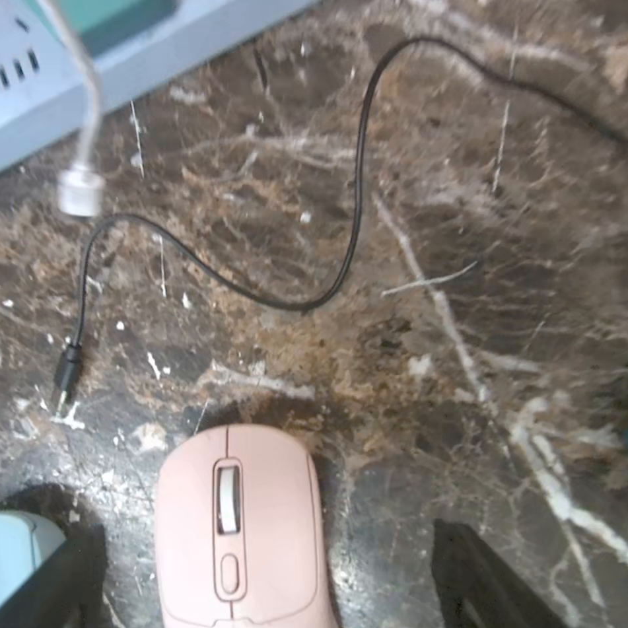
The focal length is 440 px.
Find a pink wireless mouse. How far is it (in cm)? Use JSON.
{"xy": [240, 547], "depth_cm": 14.1}
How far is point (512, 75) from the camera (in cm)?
16.7
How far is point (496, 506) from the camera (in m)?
0.161
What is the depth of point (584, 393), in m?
0.159
